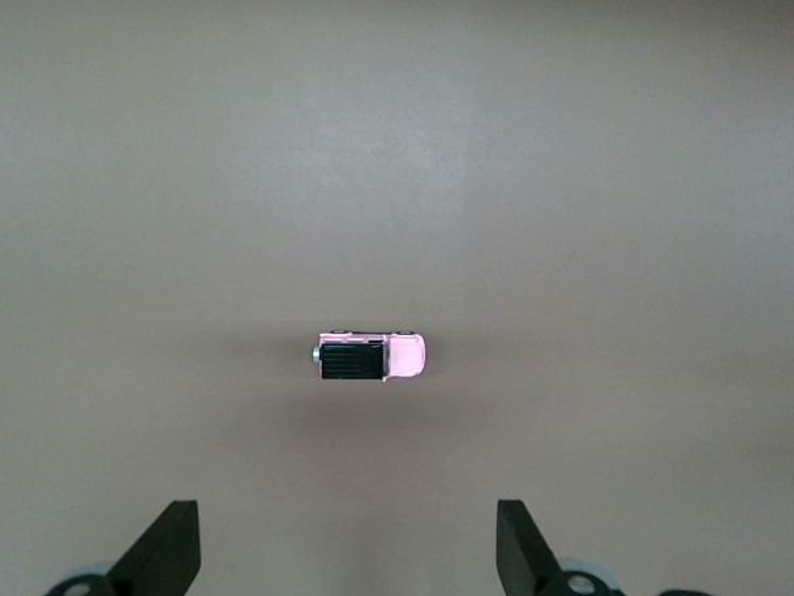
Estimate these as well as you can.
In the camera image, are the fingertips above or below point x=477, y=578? The fingertips appear above point x=477, y=578 in the camera image.
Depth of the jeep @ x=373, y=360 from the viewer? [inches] Its depth is about 22.7 inches.
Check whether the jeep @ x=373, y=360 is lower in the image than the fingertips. No.
